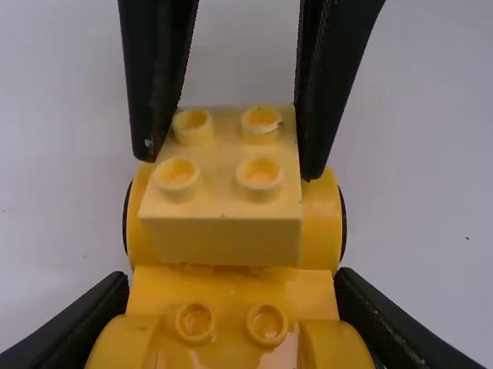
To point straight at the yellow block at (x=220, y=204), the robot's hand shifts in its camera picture up.
